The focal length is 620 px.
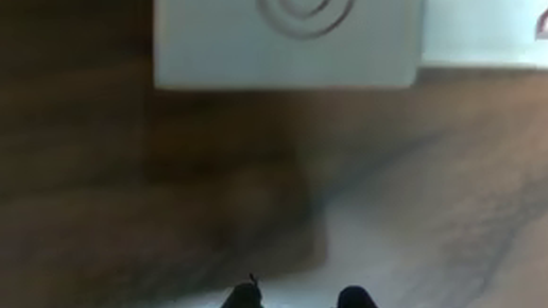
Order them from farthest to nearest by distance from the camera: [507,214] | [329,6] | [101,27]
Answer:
1. [507,214]
2. [101,27]
3. [329,6]

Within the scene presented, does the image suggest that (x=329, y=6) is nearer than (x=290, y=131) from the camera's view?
Yes

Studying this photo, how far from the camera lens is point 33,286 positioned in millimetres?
102

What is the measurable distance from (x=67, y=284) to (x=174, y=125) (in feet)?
0.103

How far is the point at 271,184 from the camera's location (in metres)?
0.105

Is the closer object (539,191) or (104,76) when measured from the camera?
(104,76)

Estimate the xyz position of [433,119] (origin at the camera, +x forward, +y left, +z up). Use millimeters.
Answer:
(108, -28, 6)

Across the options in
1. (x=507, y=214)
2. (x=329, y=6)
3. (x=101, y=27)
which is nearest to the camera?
(x=329, y=6)

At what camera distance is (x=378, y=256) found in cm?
11.4

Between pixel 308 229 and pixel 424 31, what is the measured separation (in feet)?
0.159

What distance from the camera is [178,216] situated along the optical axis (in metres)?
0.104

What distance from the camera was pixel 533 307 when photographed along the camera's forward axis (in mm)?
124

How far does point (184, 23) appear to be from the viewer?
0.066m

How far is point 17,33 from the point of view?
0.090 m

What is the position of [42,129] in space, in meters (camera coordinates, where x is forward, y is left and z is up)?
(0.095, 0.035, 0.004)

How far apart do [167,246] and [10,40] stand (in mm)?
41

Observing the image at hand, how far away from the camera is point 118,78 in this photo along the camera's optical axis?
0.312ft

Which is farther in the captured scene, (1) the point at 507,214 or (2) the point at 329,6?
(1) the point at 507,214

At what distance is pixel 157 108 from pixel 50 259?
0.030 metres

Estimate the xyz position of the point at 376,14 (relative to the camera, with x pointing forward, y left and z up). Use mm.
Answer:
(69, -12, 16)

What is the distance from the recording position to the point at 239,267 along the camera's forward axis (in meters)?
0.108

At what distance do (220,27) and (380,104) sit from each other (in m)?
0.046

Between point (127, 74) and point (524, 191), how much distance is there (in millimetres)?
76
